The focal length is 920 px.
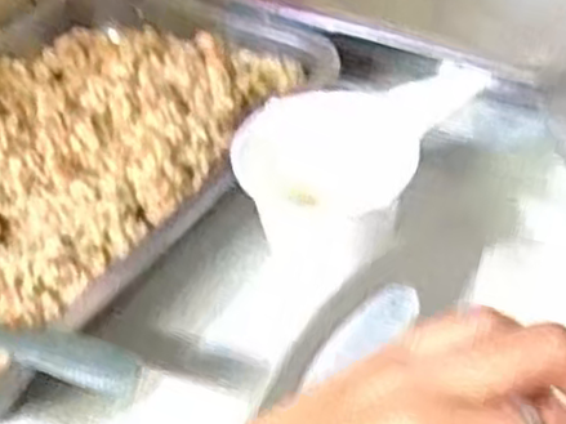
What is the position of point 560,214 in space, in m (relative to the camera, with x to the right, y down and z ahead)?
(0.139, 0.001, 0.456)

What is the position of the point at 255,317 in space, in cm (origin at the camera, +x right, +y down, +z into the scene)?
(-1.3, 5.3, 46.0)

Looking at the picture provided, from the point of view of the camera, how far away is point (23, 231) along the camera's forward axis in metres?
0.465

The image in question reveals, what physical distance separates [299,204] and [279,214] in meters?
0.013

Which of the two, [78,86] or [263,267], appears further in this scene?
[78,86]

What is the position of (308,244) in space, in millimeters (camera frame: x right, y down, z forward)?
(14, 17, 489)

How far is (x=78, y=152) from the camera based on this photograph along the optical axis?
48.8 cm

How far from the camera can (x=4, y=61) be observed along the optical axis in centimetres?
56.0

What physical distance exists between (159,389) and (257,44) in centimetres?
22.5

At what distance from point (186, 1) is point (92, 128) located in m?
0.124

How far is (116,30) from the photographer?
23.85 inches

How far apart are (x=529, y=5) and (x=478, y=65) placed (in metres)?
0.126

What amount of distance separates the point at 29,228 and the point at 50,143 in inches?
2.07

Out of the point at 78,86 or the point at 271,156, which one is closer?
the point at 271,156

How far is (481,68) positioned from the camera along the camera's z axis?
533 mm

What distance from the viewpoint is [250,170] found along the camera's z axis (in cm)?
47.2

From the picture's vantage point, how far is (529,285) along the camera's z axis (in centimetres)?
43.6

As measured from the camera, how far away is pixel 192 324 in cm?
44.3

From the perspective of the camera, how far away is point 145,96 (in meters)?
0.500

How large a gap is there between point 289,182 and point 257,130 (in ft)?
0.105
